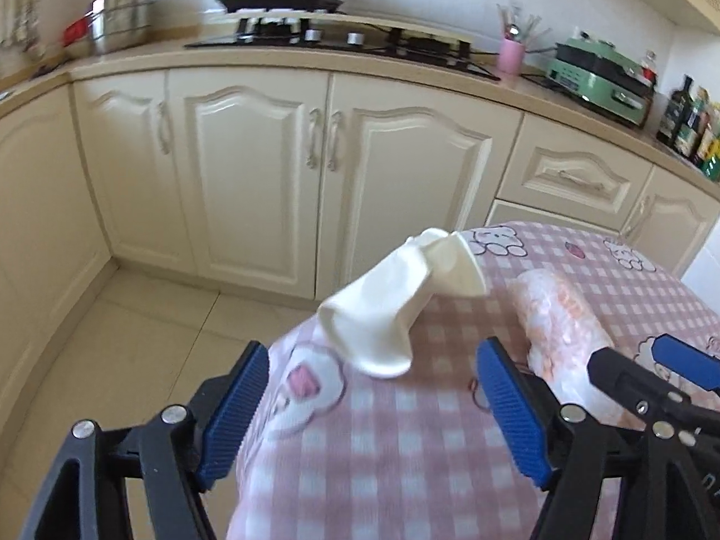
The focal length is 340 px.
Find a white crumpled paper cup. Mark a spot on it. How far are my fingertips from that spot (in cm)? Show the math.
Where the fingertips would meet: pixel (371, 344), depth ≈ 13.1 cm
White crumpled paper cup: pixel (397, 306), depth ≈ 15.3 cm
Ahead = object depth − fingertip depth = 15.3 − 13.1 = 2.2 cm
Right of the fingertips ≈ 1.2 cm
Down from the fingertips ≈ -1.2 cm
Distance = √(ahead² + right² + down²) = √(2.2² + 1.2² + (-1.2)²) = 2.8 cm
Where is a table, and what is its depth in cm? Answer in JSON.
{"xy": [424, 512], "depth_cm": 12.8}
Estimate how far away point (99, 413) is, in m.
0.678
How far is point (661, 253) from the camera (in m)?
0.800
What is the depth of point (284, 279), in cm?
101.5
